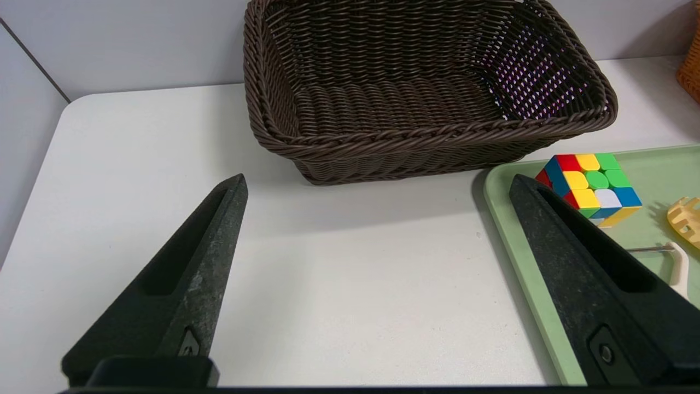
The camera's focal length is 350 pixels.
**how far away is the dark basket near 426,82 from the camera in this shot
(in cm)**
41.9

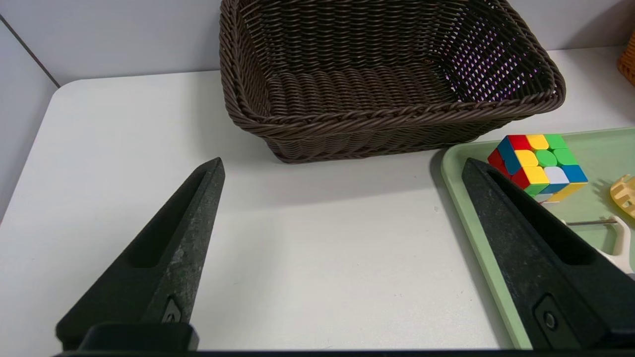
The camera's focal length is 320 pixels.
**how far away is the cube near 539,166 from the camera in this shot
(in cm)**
28.2

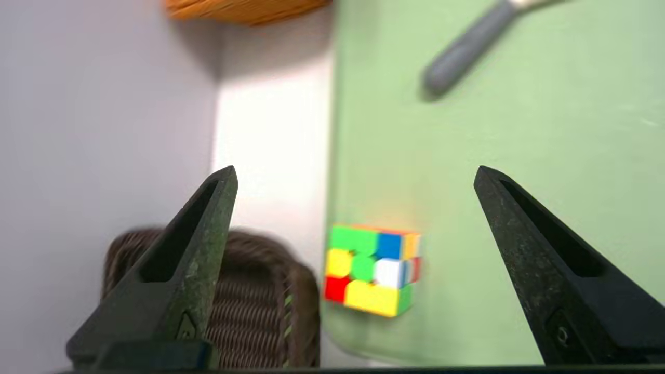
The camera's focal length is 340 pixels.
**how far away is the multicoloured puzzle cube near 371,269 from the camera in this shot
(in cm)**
23.4

